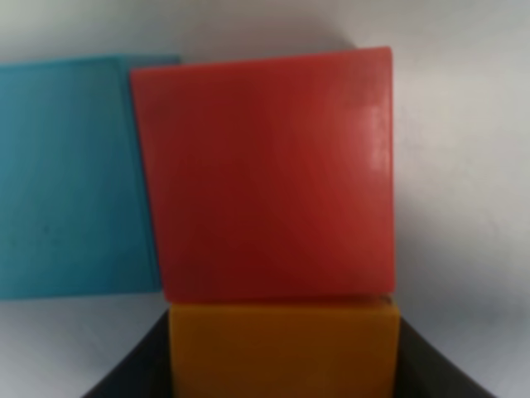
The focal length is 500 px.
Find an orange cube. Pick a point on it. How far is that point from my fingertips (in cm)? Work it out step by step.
Where the fingertips would meet: pixel (283, 324), depth: about 12.4 cm
Orange cube: pixel (282, 353), depth: about 9.1 cm
Ahead = object depth - fingertip depth = 9.1 - 12.4 = -3.3 cm
Right of the fingertips: about -0.1 cm
Down from the fingertips: about -0.3 cm
Total distance = sqrt(ahead^2 + right^2 + down^2) = sqrt((-3.3)^2 + (-0.1)^2 + (-0.3)^2) = 3.3 cm
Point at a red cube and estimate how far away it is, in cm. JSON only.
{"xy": [265, 174], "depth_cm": 8.6}
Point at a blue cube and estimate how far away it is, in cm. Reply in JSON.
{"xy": [74, 174], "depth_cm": 9.0}
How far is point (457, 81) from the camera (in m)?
0.120
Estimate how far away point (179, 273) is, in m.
0.091
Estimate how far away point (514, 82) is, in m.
0.119
